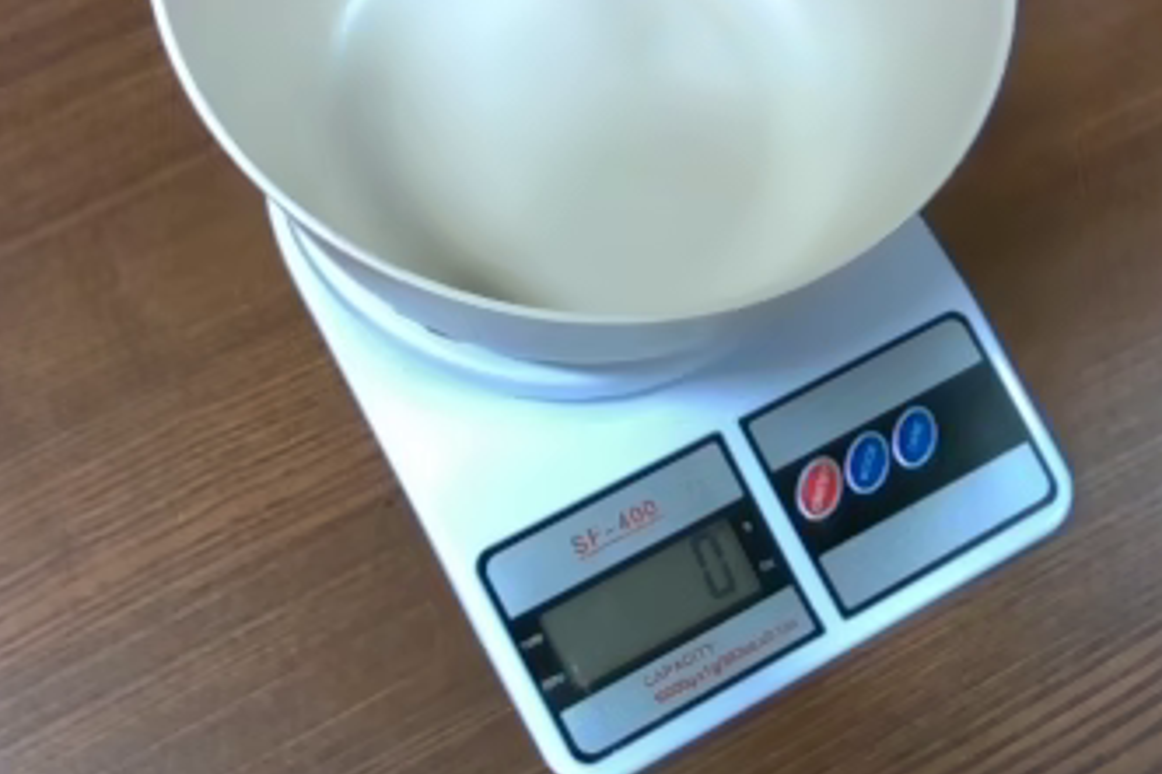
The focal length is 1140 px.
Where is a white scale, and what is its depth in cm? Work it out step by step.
Location: (708, 513)
Edge pixels: (417, 513), (933, 240)
Apparent span = sqrt((933 - 417)^2 + (513 - 240)^2) = 584 px
True span: about 15.0 cm
Depth = focal length * true span / apparent span = 1140 * 15.0 / 584 = 29.3 cm
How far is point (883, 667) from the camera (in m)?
0.29
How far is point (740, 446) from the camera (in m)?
0.28
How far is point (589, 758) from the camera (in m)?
0.26
